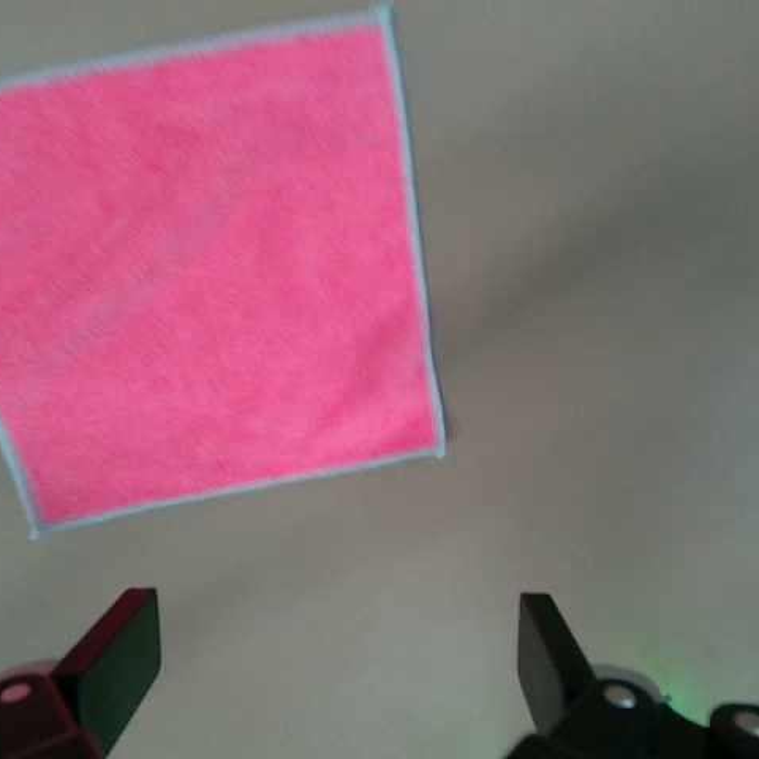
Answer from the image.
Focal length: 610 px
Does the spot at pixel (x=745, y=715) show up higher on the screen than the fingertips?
no
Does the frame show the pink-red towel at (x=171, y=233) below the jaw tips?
no
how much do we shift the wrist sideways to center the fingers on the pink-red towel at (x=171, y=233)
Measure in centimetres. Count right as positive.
-9.5
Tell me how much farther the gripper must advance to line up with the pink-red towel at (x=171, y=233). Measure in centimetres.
15.7
